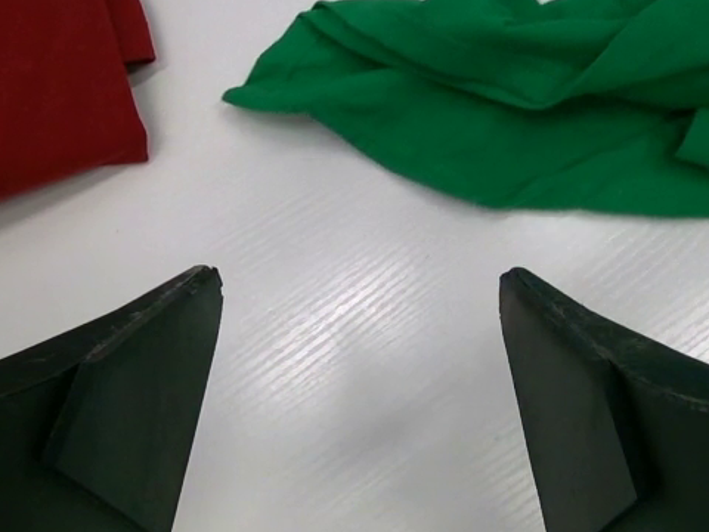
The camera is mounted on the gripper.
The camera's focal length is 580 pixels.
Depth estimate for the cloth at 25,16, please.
28.1 cm.

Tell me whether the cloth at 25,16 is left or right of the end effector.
Left.

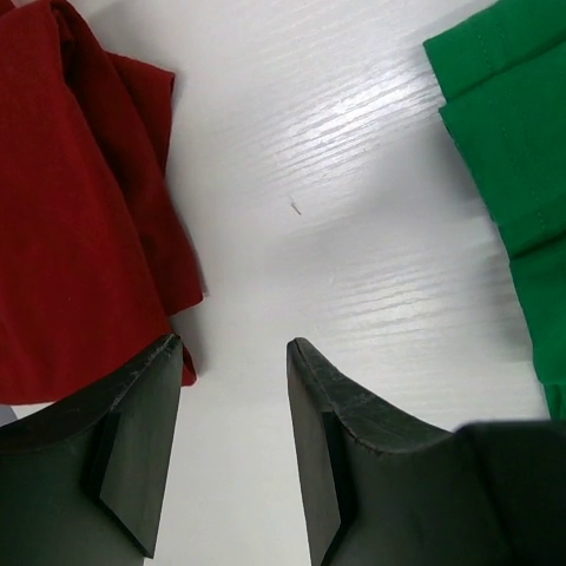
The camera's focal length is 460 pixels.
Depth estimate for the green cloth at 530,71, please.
14.1 cm.

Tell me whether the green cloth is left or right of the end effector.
Right.

